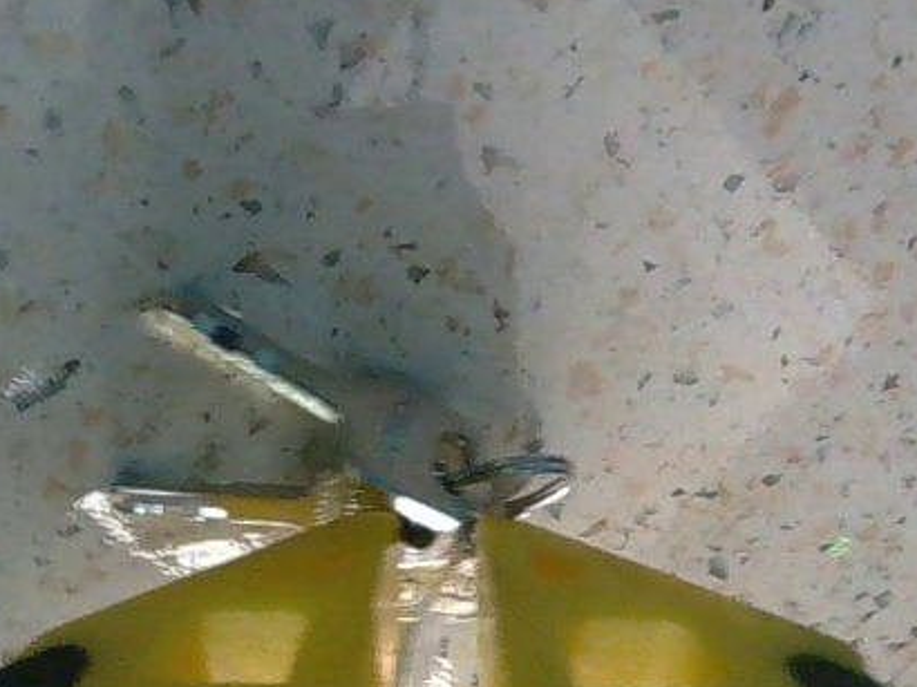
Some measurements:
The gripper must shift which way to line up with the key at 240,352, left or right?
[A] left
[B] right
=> [A] left
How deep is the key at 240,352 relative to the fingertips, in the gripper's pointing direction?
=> 7 mm.
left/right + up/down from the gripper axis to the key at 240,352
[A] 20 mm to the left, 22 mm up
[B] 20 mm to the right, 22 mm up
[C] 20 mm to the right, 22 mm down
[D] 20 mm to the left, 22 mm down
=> [A] 20 mm to the left, 22 mm up
